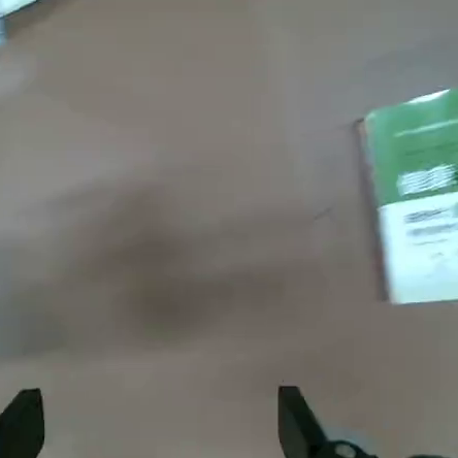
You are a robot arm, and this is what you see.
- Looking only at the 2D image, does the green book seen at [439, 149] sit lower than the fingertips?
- no
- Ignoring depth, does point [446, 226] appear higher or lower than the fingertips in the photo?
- higher
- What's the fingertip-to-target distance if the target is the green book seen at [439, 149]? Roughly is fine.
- approximately 45cm
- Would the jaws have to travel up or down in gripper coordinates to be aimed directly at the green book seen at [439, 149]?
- up
